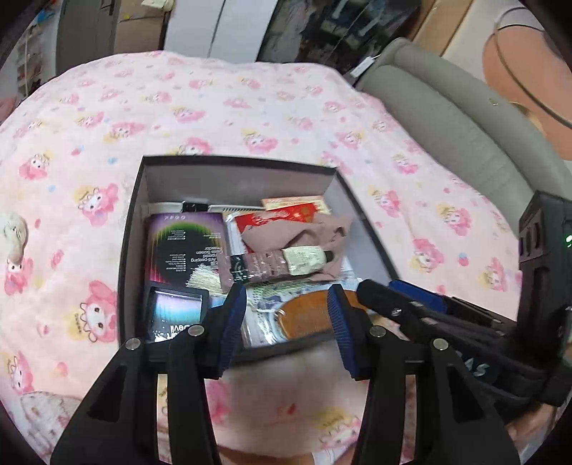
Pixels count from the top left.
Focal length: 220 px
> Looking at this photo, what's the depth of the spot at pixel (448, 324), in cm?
about 7.7 centimetres
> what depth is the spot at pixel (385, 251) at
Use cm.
about 26.0 centimetres
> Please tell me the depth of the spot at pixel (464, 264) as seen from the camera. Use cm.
about 35.0 centimetres
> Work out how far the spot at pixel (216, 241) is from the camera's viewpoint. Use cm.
about 26.3 centimetres
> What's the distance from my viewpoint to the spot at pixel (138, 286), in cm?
about 19.0 centimetres
